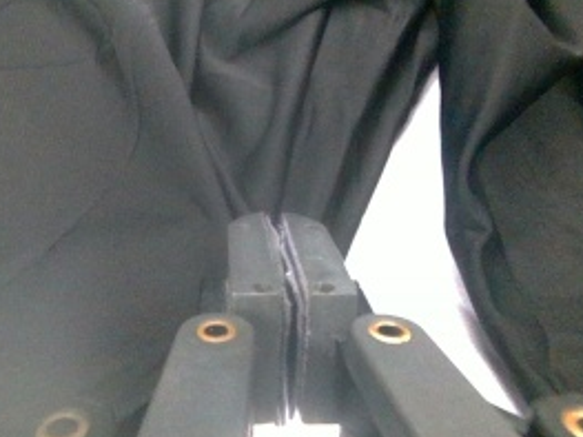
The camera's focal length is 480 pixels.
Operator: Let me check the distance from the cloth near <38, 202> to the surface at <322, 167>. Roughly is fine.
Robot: It comes to 10 centimetres.
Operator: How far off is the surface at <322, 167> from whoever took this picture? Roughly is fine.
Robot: Somewhere near 16 centimetres.
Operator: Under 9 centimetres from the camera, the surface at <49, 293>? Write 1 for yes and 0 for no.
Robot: 0
